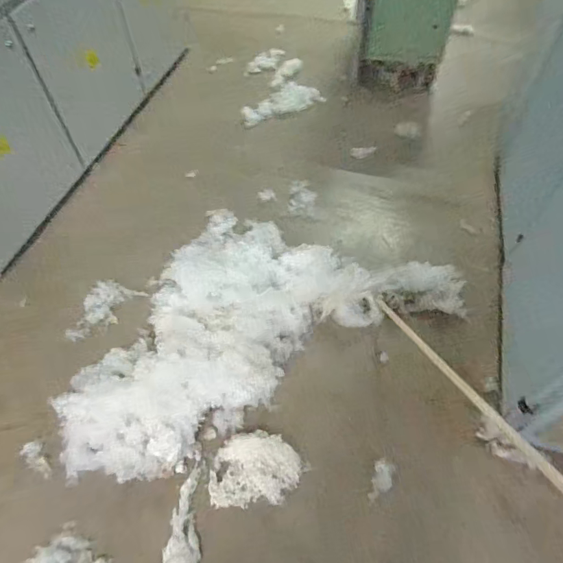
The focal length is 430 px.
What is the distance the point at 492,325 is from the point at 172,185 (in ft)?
5.726

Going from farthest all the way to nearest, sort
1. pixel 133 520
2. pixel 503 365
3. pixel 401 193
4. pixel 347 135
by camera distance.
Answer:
pixel 347 135, pixel 401 193, pixel 503 365, pixel 133 520

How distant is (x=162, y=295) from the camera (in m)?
1.633

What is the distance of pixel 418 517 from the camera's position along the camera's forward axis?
120.1 centimetres

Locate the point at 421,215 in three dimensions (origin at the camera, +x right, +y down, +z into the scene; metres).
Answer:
(0.678, -0.321, 2.090)

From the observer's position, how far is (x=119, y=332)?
1.650 m

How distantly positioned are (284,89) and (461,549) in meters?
2.430

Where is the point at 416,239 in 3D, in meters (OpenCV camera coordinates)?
(0.631, -0.199, 2.027)

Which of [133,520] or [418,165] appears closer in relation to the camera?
[133,520]

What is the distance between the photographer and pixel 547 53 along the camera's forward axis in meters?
1.677

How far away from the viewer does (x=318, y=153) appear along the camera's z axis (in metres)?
2.490

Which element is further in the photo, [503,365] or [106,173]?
[106,173]

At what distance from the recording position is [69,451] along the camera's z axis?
53.32 inches

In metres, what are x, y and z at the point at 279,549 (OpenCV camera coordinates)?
(-0.005, 0.756, 1.212)

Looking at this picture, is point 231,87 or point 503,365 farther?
point 231,87

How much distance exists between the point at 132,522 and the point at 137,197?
1614 millimetres

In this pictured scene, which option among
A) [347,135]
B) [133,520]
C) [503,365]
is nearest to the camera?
[133,520]

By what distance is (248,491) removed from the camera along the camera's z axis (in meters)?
1.275

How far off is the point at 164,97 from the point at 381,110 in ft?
3.980

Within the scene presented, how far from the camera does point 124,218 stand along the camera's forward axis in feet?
7.539

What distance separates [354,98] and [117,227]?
150.7 cm

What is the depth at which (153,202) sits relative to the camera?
2.369 meters

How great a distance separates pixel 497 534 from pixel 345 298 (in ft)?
2.796
